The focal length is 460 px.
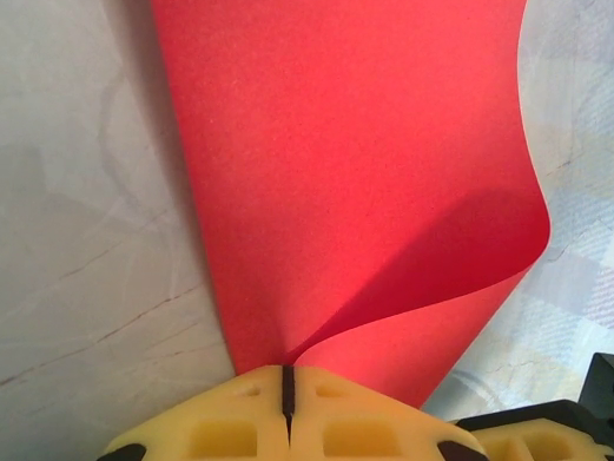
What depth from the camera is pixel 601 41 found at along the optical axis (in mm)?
161

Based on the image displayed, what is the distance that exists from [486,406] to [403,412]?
165mm

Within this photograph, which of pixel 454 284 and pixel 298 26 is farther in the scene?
pixel 454 284

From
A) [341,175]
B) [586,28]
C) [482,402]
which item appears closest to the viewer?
[341,175]

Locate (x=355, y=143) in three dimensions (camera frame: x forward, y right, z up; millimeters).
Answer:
(86, 9, 16)

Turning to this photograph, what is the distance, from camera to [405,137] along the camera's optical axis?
97mm

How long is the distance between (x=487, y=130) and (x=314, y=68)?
0.219 feet

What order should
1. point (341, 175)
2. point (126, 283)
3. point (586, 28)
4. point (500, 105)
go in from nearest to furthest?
point (126, 283), point (341, 175), point (500, 105), point (586, 28)

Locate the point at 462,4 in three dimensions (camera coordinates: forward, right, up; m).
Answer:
(0.096, 0.032, 0.047)

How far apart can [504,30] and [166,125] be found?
0.091 meters

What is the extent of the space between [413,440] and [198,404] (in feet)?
0.108

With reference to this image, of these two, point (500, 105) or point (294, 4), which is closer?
point (294, 4)

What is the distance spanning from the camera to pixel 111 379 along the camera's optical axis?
0.067m

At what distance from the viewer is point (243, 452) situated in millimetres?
72

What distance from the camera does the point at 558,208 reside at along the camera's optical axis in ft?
0.622

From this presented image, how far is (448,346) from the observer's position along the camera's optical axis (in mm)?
151

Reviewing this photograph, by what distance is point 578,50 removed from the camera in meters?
0.149

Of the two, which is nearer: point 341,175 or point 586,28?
point 341,175

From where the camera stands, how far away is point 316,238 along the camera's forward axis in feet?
0.285

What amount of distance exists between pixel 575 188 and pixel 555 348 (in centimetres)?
12.1

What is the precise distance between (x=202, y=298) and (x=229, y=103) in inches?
1.21

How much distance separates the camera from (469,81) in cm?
10.8

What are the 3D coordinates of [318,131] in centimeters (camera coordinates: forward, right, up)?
(7.9, 0.2, 1.7)
